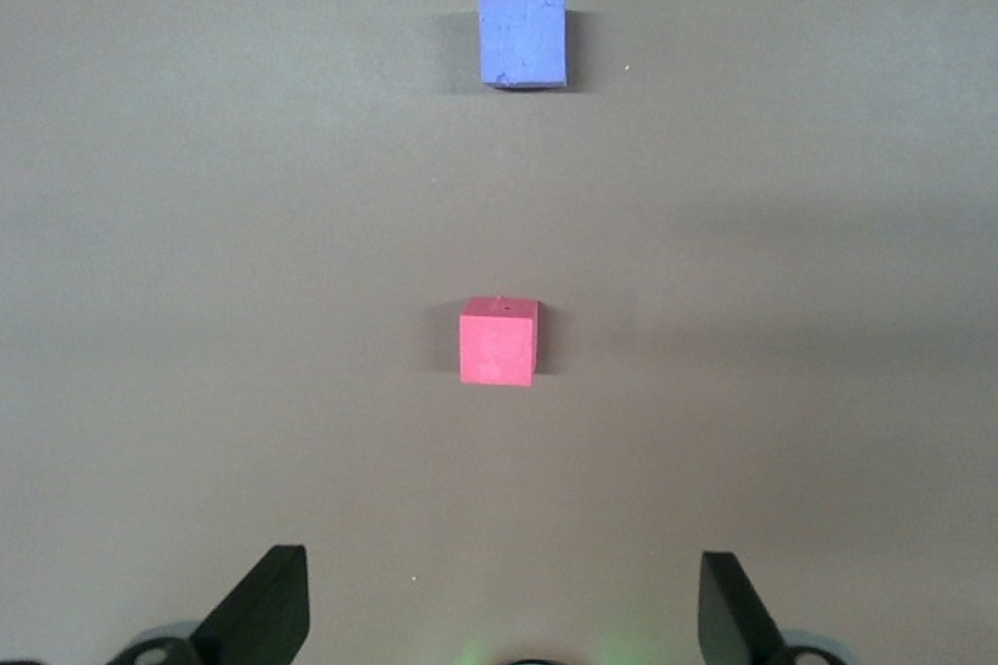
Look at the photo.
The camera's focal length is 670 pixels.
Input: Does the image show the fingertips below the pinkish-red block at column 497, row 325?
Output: yes
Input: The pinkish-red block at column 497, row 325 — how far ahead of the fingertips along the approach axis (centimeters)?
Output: 38
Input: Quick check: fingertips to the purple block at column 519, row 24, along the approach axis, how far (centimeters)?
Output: 33
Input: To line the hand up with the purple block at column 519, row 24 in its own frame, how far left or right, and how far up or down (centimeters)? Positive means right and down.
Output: (-1, -26)
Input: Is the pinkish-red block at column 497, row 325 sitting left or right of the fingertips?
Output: left
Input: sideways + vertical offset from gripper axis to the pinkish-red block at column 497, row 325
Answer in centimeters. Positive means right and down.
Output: (-3, -4)
